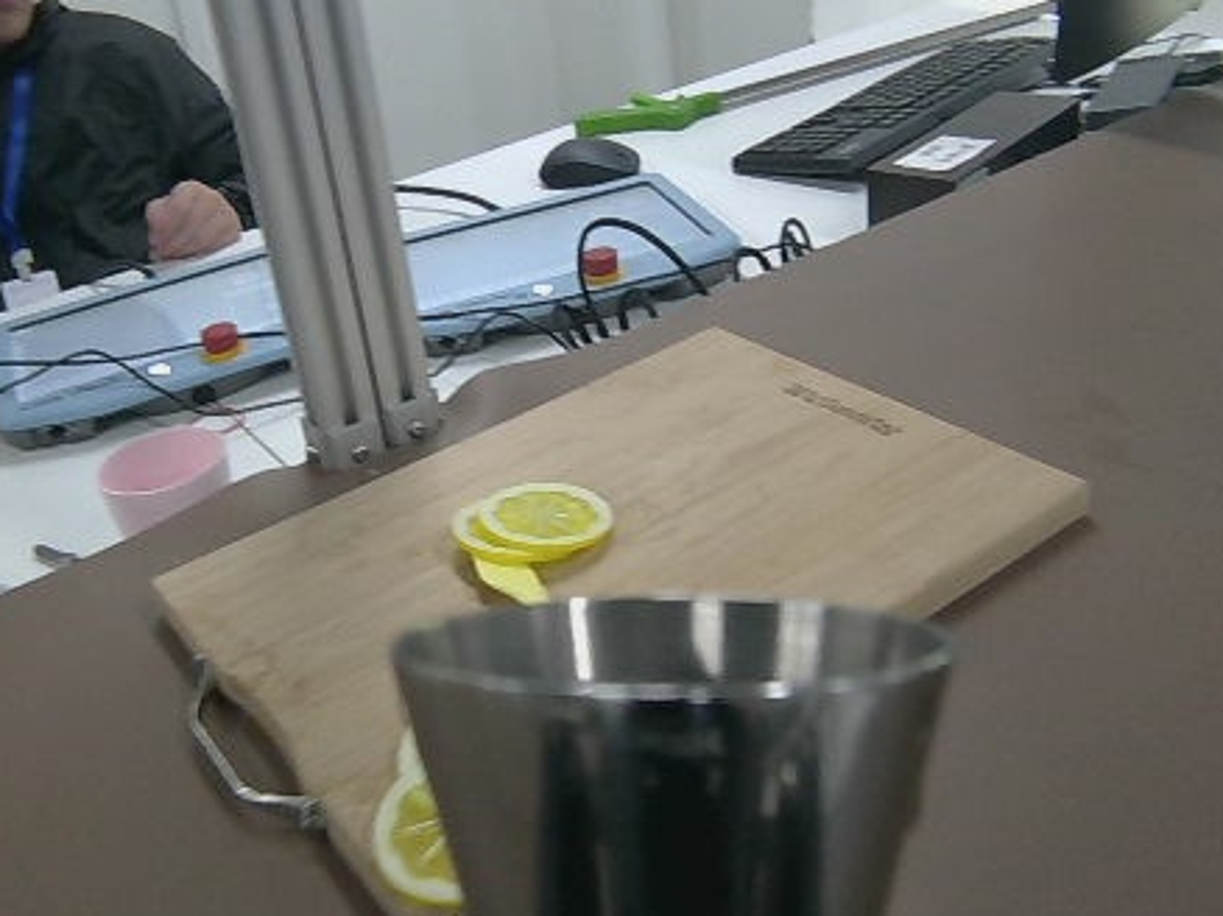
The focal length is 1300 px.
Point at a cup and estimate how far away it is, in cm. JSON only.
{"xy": [677, 780], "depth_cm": 11.8}
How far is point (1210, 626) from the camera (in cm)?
48.0
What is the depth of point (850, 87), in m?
1.514
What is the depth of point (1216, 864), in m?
0.388
